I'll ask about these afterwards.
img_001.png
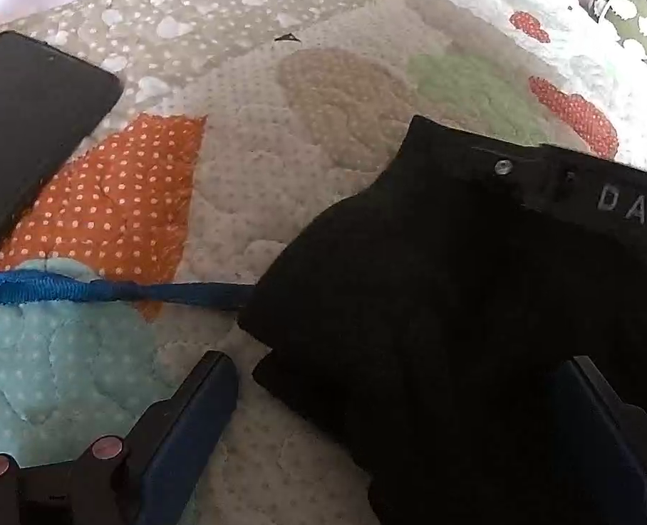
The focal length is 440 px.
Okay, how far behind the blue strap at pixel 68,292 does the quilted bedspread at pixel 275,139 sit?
about 61 millimetres
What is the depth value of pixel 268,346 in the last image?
about 114 millimetres
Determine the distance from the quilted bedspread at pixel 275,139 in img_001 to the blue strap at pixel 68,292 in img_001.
about 97 millimetres
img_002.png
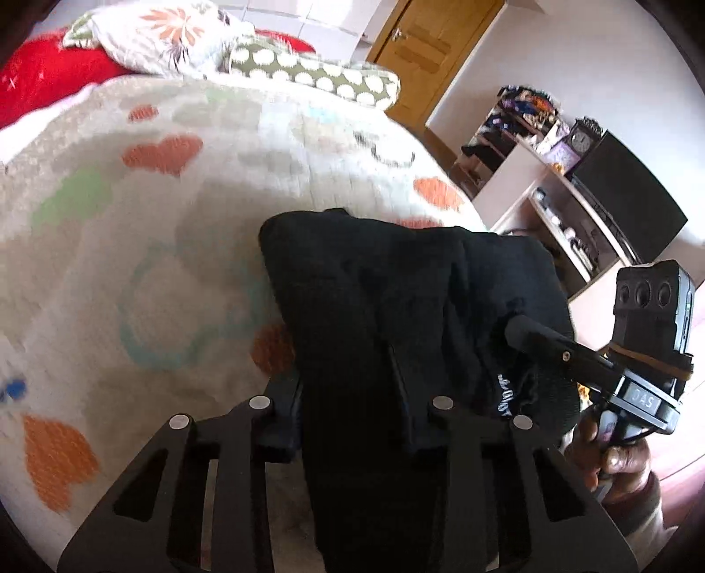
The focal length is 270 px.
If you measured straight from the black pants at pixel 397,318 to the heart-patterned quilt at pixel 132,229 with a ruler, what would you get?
about 196 millimetres
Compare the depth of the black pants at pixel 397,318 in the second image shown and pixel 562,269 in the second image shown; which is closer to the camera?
the black pants at pixel 397,318 in the second image shown
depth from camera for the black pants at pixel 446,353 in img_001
about 114 millimetres
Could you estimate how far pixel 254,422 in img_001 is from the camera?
about 109 millimetres
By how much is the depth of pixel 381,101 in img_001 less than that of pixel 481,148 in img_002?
1583 millimetres
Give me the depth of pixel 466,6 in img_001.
about 319 millimetres
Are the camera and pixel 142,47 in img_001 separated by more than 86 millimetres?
yes
